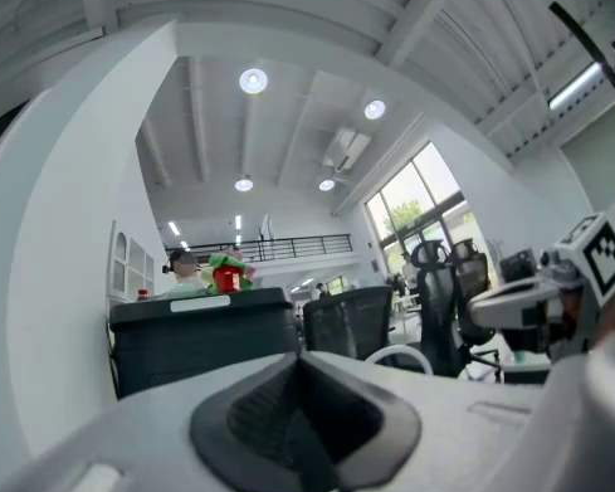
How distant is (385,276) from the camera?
589.6 cm

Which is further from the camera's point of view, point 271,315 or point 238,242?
point 238,242

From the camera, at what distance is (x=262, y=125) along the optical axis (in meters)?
4.392

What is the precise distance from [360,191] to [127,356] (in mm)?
6714

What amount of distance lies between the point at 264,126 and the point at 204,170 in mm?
2174

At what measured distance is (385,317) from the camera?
35.80 inches

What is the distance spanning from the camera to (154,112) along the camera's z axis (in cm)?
309.0

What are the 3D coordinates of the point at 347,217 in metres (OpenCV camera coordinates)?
(1.528, -1.102, 7.157)

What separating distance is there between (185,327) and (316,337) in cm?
53.4

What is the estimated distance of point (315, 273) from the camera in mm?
6194

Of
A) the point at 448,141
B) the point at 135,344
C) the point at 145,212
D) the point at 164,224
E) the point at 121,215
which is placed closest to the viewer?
the point at 135,344

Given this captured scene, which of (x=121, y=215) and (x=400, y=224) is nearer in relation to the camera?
(x=121, y=215)

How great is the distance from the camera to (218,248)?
525.1cm

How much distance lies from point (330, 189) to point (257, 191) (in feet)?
8.909

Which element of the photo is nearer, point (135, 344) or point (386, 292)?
point (135, 344)

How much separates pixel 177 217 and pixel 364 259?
622.5cm

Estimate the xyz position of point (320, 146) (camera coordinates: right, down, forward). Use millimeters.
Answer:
(408, -2965, 5369)

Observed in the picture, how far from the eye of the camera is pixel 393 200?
5732 millimetres

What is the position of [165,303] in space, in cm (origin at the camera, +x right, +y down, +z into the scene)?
(-29.8, 12.0, 32.4)

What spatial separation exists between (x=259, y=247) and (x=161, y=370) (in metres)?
5.479

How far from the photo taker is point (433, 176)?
14.539 ft

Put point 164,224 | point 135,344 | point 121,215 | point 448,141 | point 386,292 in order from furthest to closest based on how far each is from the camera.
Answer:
point 164,224 > point 448,141 > point 121,215 > point 386,292 > point 135,344

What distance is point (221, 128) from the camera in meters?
4.229
